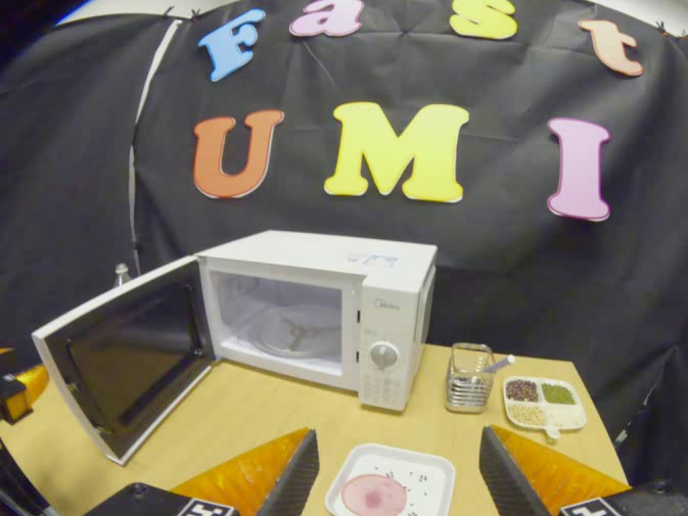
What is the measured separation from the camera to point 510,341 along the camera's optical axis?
2.460 feet

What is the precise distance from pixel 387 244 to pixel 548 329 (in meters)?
0.494

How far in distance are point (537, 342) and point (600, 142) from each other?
626 mm

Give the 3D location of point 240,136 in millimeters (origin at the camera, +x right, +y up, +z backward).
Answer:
(-295, 394, -827)

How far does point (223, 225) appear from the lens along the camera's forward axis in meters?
0.902

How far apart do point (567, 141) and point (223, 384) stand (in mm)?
966

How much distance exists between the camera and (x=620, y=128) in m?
0.525

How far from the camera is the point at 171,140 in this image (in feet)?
2.734

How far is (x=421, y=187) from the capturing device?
77.7 cm

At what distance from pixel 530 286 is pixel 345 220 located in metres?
0.510

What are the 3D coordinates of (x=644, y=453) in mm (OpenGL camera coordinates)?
(880, -614, -465)

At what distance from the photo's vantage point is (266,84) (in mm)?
794

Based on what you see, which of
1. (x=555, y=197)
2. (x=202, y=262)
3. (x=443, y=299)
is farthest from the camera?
(x=443, y=299)

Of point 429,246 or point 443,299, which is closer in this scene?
point 429,246

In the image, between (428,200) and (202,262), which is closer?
(202,262)

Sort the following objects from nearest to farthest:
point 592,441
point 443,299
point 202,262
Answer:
point 592,441 → point 202,262 → point 443,299

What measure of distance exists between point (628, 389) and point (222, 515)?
3.600 ft

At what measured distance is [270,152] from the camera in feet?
2.700

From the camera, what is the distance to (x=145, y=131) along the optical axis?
0.795 m

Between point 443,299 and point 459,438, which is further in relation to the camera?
point 443,299

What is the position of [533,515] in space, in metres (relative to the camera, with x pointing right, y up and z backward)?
(0.053, -0.083, -0.053)

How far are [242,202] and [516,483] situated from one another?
90.6 centimetres

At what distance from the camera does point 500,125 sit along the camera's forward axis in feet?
2.199
